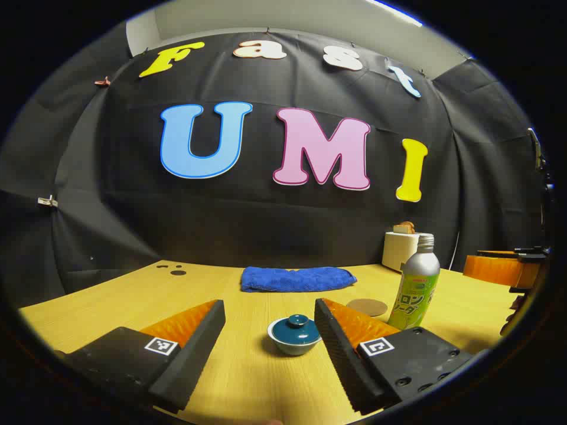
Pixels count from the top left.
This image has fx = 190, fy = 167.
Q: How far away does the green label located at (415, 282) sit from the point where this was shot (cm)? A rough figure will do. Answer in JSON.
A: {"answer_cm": 21}
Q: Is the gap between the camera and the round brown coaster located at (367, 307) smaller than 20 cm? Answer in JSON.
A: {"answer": false}
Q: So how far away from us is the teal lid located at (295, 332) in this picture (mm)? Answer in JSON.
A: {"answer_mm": 205}
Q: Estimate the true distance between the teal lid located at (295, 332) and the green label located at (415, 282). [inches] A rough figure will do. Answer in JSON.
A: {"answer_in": 7}
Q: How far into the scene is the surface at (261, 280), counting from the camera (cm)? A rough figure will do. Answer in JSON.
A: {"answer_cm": 52}
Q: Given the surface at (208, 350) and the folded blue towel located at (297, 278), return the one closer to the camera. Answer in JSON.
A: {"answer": "surface at (208, 350)"}
